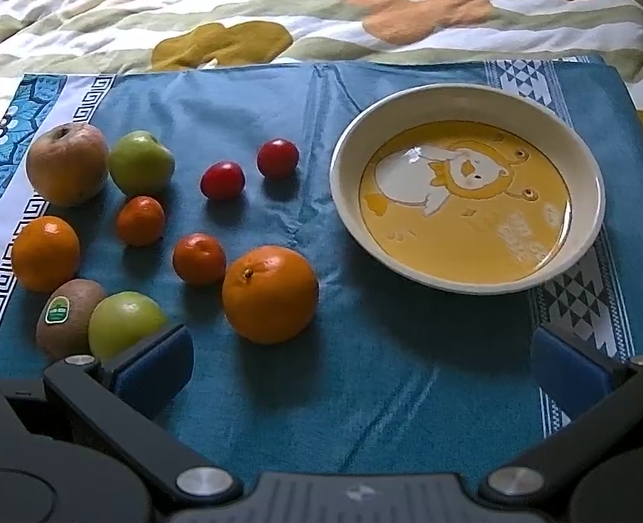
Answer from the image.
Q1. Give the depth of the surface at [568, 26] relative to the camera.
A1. 80.4 centimeters

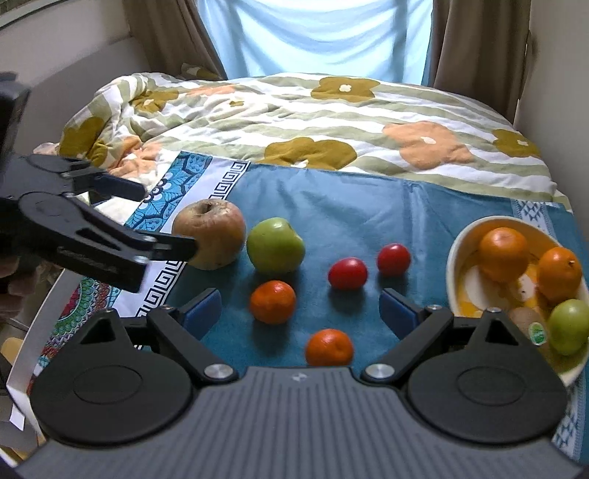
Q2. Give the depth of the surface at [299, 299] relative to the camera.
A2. 24.5 centimeters

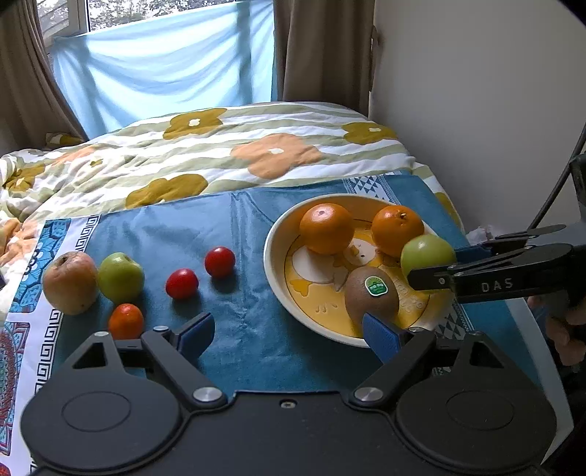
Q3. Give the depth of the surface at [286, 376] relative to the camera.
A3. 21.5 centimeters

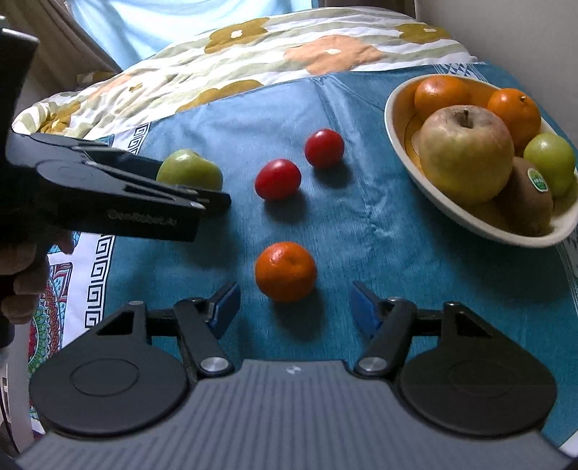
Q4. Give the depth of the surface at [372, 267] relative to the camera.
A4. 17.0 centimeters

